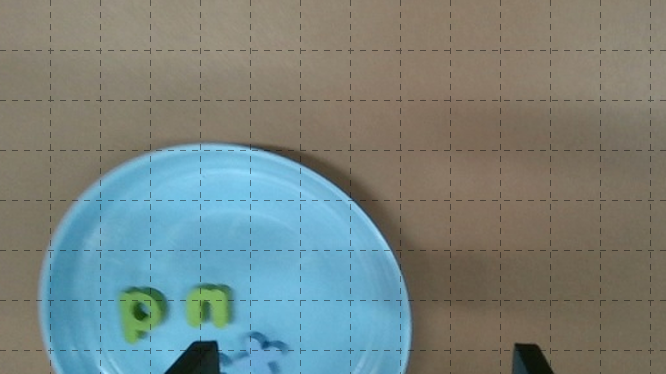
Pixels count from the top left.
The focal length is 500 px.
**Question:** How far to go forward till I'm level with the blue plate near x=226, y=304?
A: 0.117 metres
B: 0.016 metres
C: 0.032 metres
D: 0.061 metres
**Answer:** A

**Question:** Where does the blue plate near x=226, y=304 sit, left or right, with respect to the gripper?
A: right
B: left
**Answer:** B

